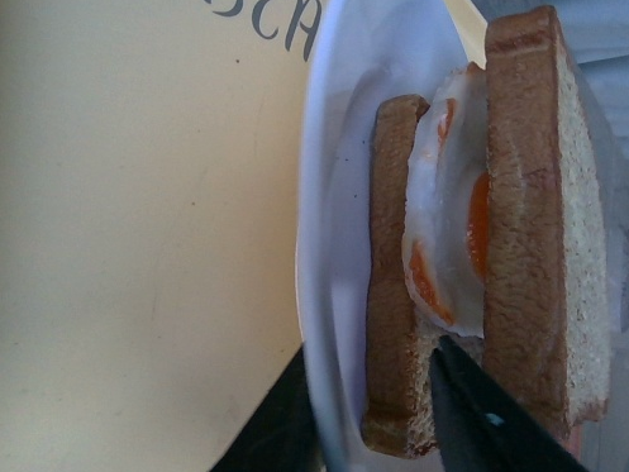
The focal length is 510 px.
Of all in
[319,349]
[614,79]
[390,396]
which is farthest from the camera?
[614,79]

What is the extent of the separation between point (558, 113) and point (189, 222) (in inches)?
3.65

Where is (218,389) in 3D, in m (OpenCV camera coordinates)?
(-0.026, 0.041, 0.135)

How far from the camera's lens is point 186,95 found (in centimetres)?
12.7

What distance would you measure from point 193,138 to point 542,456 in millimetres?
103

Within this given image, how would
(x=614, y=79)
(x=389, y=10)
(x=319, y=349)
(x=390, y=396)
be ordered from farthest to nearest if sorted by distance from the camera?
(x=614, y=79), (x=389, y=10), (x=390, y=396), (x=319, y=349)

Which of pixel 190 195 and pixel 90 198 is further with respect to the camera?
pixel 190 195

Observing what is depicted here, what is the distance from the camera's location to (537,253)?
0.364ft

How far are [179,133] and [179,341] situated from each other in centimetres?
5.1

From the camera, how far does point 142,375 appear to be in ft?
0.388

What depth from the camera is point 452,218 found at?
12.6 centimetres

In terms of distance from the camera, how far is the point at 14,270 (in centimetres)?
9.4

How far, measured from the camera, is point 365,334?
0.442 feet

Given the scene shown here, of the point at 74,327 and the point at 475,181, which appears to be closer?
the point at 74,327

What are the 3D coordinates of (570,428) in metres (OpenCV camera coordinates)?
(0.054, 0.041, 0.103)

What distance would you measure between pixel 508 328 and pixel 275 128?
0.283 feet

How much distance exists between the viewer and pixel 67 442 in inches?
4.11

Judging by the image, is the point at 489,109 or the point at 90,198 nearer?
the point at 90,198

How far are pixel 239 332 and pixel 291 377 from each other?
60 mm

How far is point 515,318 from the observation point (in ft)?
0.363

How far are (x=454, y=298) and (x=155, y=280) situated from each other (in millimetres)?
72

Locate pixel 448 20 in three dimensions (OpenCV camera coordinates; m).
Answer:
(0.046, -0.073, 0.171)

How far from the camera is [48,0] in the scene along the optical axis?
98mm
